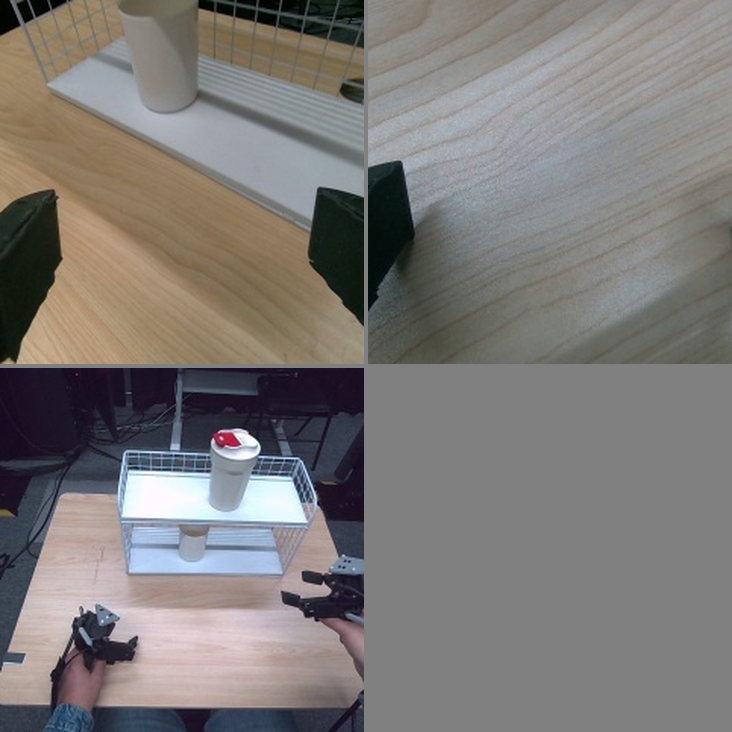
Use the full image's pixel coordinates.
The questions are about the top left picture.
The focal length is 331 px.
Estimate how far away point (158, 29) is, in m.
0.278
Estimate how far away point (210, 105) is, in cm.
35.2
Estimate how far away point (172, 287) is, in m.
0.247
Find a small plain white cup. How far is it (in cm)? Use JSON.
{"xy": [162, 57], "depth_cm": 29.9}
